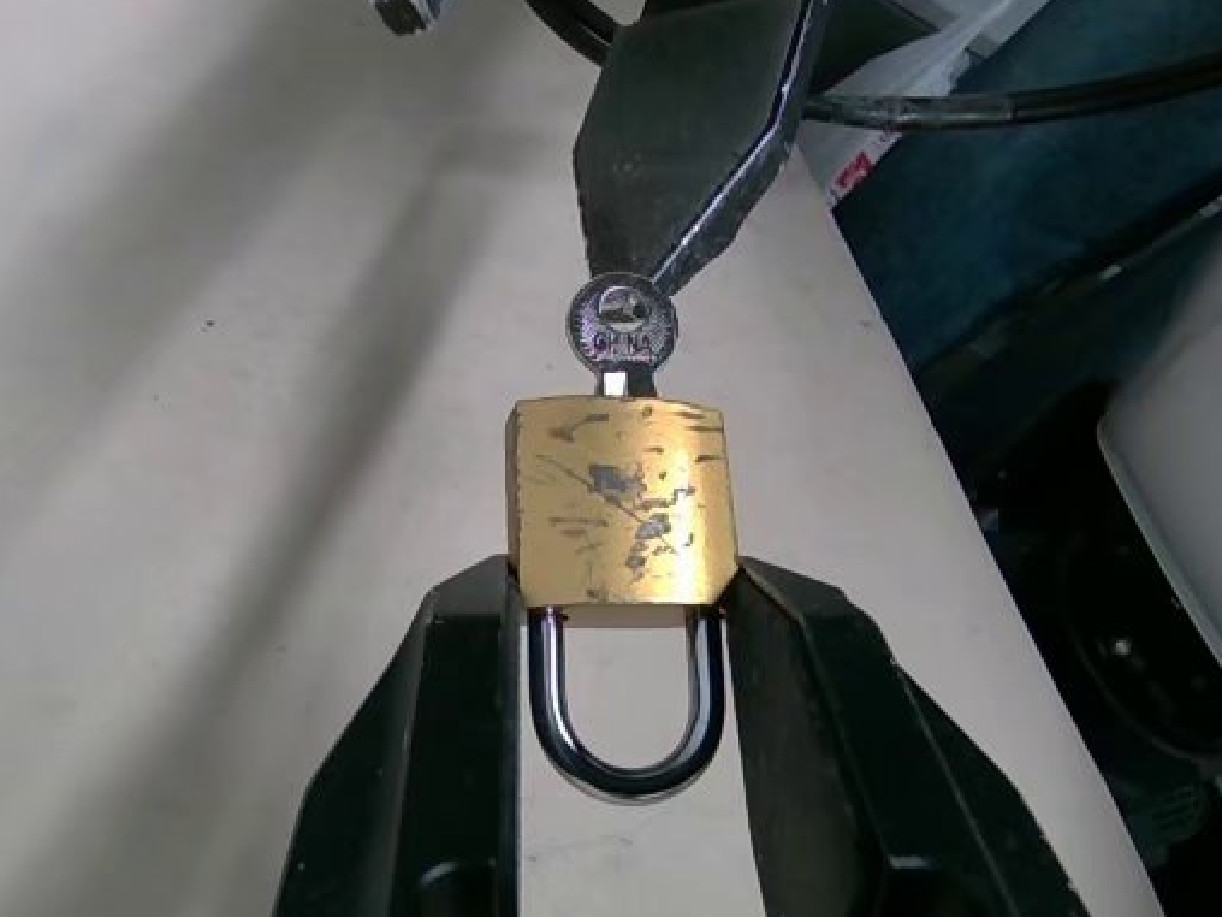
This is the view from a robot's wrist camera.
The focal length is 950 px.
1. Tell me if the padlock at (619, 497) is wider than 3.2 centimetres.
no
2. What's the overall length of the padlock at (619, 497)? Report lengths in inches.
2.1 inches
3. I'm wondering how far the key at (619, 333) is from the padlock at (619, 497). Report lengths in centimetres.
2.1 centimetres
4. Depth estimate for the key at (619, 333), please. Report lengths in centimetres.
10.2 centimetres
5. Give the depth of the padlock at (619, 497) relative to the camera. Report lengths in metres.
0.090 metres
